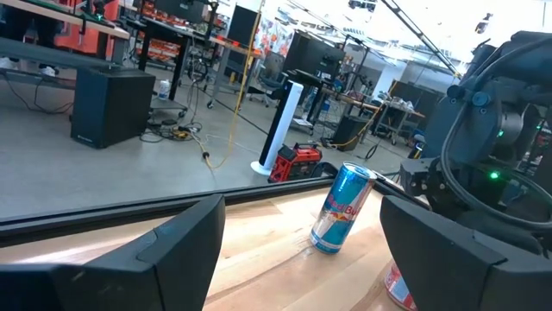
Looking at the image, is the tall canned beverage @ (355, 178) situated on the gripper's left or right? right
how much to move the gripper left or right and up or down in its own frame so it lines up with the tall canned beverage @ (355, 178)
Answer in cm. 9.4 centimetres right; 9.9 centimetres down
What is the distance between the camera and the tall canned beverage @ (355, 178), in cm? 37.9 centimetres
